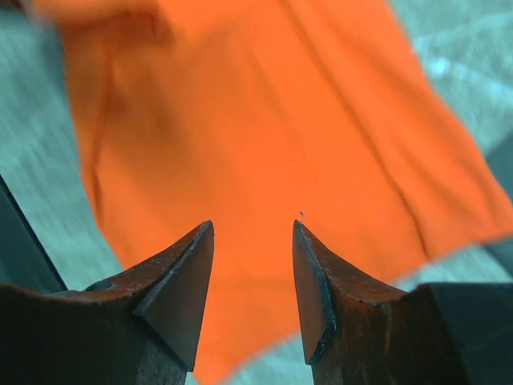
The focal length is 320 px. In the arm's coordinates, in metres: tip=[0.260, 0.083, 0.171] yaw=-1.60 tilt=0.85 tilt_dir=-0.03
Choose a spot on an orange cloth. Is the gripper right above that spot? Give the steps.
Orange cloth: pixel (241, 114)
Spot straight below the gripper: (259, 205)
Gap right in the picture ≈ -0.018 m
Gap up in the picture ≈ 0.089 m
Picture right, in the arm's axes = (cos(yaw), sin(yaw)) = (cos(-1.60), sin(-1.60)) = (-0.029, -1.000)
Picture up, in the arm's axes = (-sin(yaw), cos(yaw)) = (1.000, -0.029)
Move = gap right × picture right + gap up × picture up = -0.018 × (-0.029, -1.000) + 0.089 × (1.000, -0.029) = (0.090, 0.015) m
Target = tip + move = (0.260, 0.083) + (0.090, 0.015) = (0.350, 0.098) m
Length of the move = √(0.090² + 0.015²) = 0.091 m
Lined up (within 0.02 m)? 0.091 ≥ 0.02, so no
